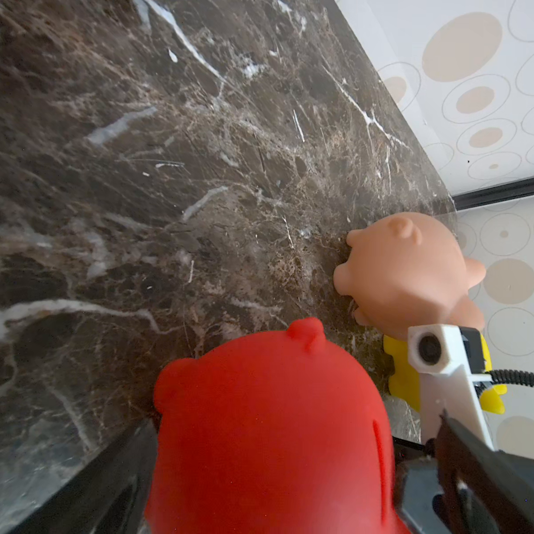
end effector to the peach-pink piggy bank axial (mm) = 151
left/right shift for the peach-pink piggy bank (mm) = 91 to the right
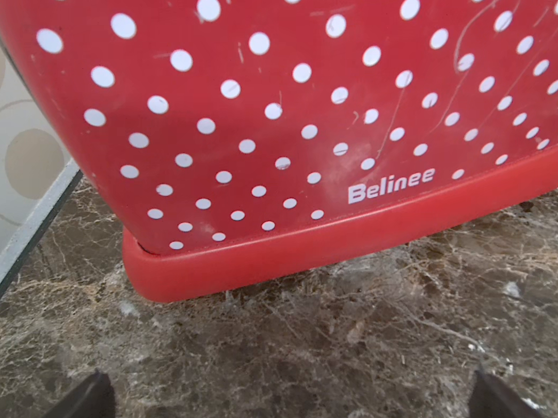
end effector to the red polka-dot toaster axial (mm) = 60
left/right shift for the red polka-dot toaster (mm) = 10 to the right
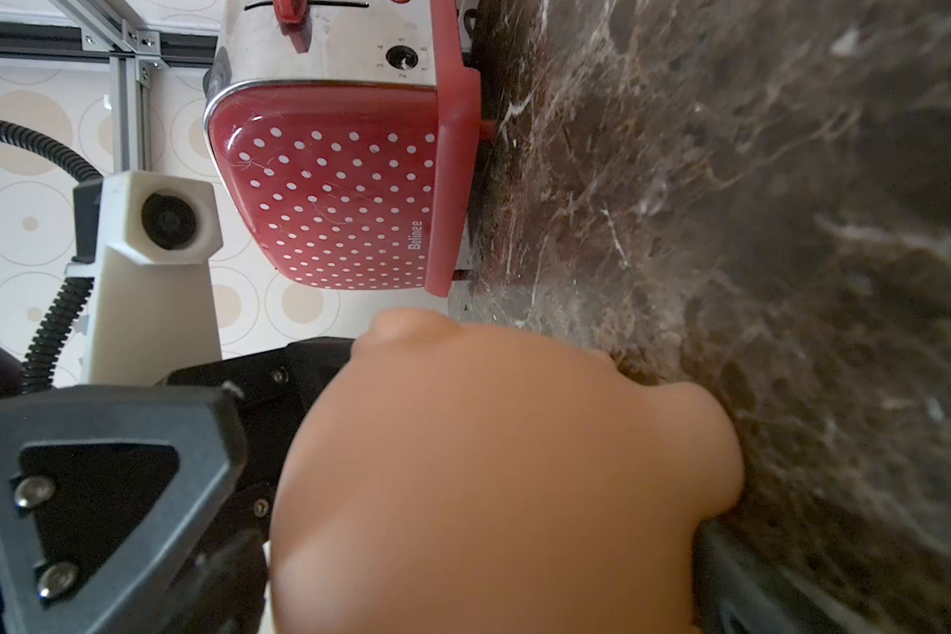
end effector to the red polka-dot toaster axial (mm) = 227
left/right shift for the red polka-dot toaster (mm) = 86 to the left
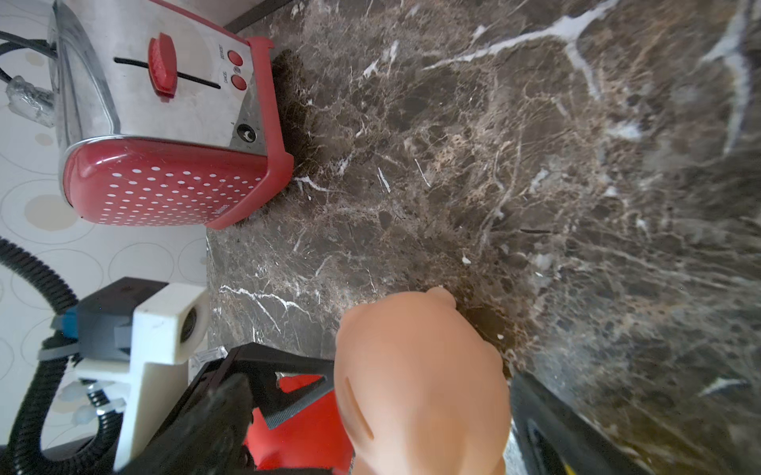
end effector to the red polka-dot toaster axial (mm) = 189
left/right shift for the red polka-dot toaster (mm) = 192 to the left
